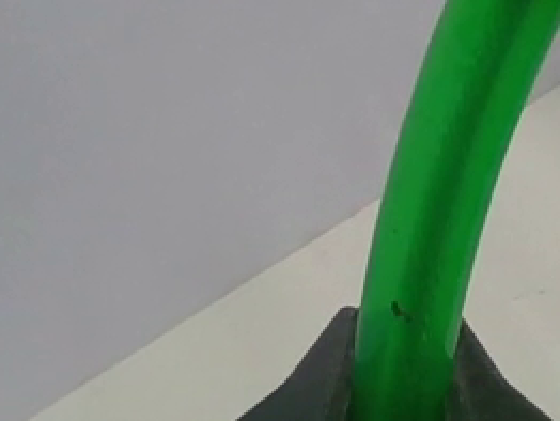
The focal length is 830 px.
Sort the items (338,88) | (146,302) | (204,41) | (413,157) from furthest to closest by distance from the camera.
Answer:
(146,302)
(338,88)
(204,41)
(413,157)

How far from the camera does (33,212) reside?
58.5 centimetres

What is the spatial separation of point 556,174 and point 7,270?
15.29 inches

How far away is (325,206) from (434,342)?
55.7cm

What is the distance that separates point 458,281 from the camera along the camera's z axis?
0.302 feet

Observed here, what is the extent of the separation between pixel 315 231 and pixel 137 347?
162 mm

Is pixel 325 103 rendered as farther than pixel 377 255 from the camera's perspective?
Yes

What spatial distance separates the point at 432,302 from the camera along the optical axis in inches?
3.62

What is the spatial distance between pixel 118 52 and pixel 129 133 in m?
0.056

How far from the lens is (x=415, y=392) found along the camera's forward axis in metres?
0.096

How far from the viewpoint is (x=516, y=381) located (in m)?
0.472

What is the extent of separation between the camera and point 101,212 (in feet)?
1.967

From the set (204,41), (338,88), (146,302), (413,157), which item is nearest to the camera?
(413,157)

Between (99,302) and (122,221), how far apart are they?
0.227 ft

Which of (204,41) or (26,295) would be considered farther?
(26,295)

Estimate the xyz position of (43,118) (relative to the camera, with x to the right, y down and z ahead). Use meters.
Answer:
(-0.146, -0.058, 0.555)

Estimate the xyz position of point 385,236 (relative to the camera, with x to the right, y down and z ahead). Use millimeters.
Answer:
(12, 3, 93)

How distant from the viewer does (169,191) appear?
60.6cm

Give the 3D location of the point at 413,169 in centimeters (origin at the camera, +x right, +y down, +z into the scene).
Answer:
(1.4, -0.4, 8.8)

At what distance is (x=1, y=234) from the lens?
1.925 feet

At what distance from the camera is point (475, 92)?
8.2 cm

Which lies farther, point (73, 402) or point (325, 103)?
point (73, 402)

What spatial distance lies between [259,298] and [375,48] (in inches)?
8.08
